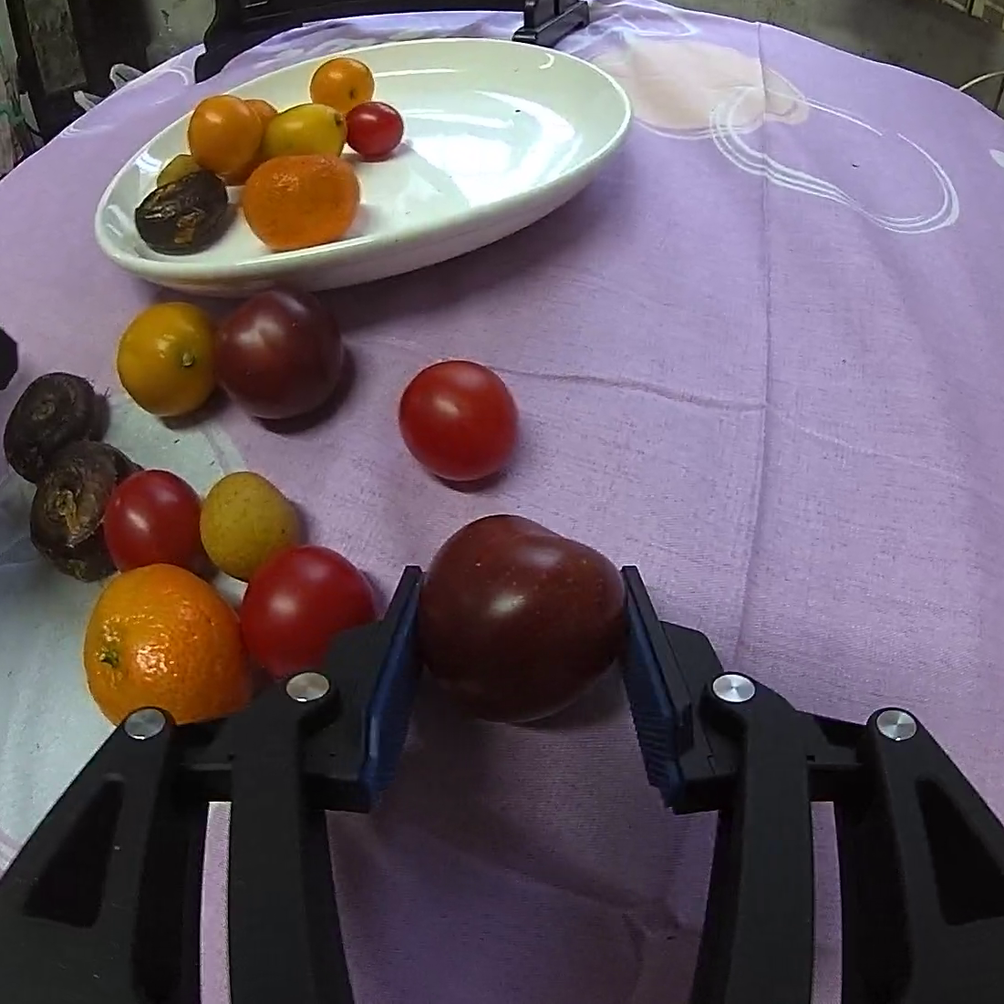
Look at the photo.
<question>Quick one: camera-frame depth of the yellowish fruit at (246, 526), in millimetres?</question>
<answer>122</answer>
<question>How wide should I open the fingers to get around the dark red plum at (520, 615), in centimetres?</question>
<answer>3.8</answer>
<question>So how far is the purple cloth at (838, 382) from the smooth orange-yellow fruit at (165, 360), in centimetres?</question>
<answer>21.0</answer>
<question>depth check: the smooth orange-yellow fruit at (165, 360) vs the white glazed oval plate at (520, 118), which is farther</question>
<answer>white glazed oval plate</answer>
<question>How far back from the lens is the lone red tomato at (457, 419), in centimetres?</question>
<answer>13.5</answer>
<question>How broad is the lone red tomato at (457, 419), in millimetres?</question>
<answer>30</answer>
